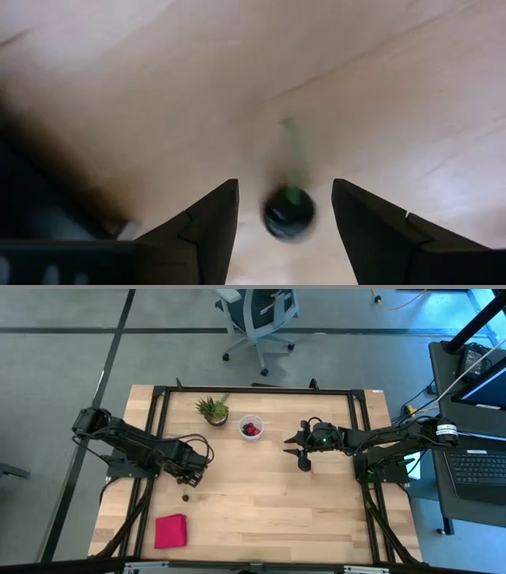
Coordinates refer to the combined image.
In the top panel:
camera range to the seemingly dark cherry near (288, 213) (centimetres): 12.0
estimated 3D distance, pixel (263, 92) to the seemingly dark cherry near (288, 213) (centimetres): 5.7
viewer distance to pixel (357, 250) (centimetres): 8.2
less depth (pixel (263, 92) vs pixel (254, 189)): pixel (263, 92)
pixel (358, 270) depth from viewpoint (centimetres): 8.3
